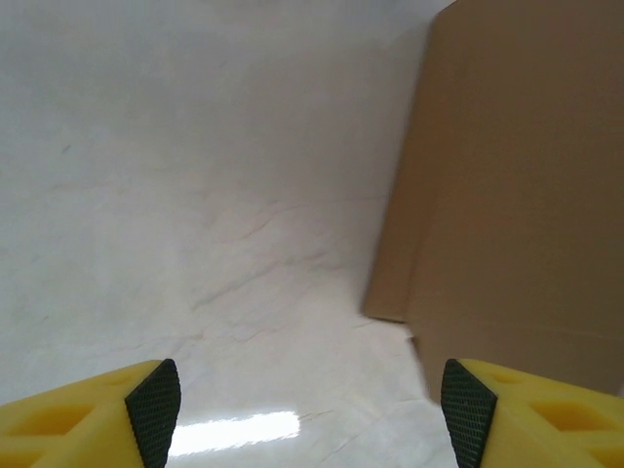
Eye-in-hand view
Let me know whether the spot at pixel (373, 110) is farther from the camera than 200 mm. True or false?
true
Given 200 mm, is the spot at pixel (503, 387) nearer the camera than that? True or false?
true
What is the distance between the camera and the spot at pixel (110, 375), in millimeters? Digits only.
81
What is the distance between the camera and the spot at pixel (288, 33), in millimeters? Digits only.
270
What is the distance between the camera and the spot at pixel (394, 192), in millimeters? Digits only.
312
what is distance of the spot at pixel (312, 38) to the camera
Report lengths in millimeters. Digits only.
282
